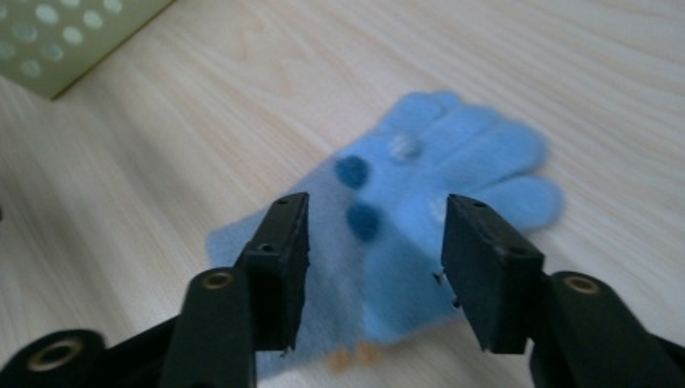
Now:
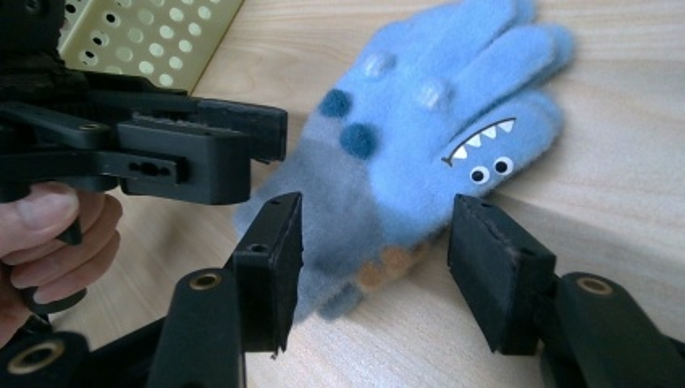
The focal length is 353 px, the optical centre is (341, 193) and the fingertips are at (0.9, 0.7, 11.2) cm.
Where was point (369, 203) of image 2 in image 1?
[357, 287]
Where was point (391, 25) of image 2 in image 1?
[417, 95]
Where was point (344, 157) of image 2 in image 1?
[346, 233]
